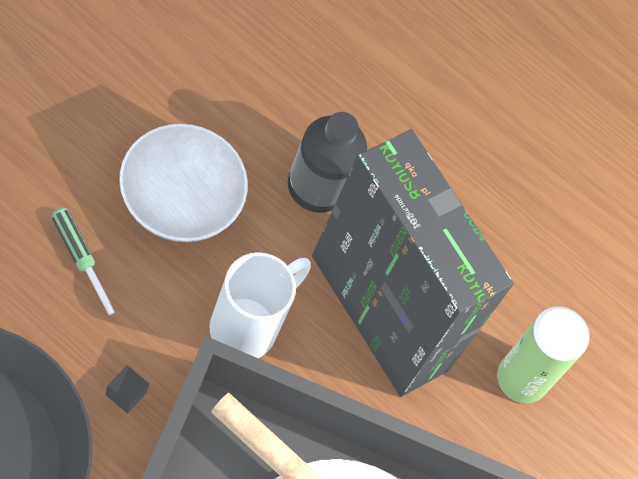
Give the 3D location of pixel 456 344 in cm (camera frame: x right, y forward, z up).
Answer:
(12.6, 168.4, -9.6)

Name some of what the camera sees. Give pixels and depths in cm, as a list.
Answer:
- mug (256, 296): 176.6 cm
- screwdriver (79, 251): 175.0 cm

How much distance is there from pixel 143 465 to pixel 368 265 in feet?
0.915

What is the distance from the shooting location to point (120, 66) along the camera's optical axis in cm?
185.5

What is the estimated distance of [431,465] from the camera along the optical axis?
1.714m

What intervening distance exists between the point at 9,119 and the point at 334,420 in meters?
0.442

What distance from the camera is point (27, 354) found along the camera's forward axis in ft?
5.517

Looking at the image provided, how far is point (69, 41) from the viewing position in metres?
1.856

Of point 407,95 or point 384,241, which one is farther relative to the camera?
point 407,95

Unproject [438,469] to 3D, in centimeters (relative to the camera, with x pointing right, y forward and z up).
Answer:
(11.2, 171.6, -21.6)

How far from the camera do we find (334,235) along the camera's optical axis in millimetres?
1732

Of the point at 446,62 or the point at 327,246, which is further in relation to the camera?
the point at 446,62

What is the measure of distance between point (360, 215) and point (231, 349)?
171 mm

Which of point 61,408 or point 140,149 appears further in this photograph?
point 140,149

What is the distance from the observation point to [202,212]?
5.917ft

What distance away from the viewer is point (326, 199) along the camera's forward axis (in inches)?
70.97

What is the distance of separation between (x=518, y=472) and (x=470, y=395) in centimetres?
12.5

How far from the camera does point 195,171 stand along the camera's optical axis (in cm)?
182.0
